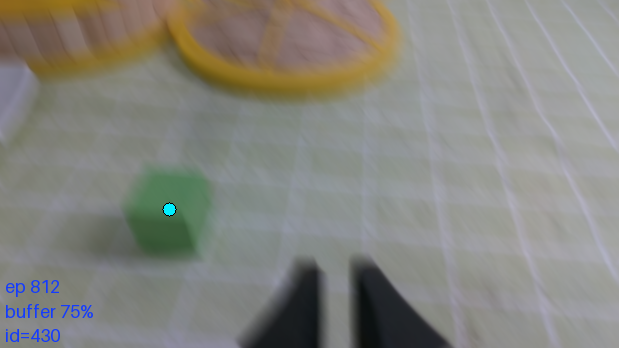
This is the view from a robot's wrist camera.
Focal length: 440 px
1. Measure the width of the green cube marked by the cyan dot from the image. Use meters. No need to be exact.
0.05 metres.
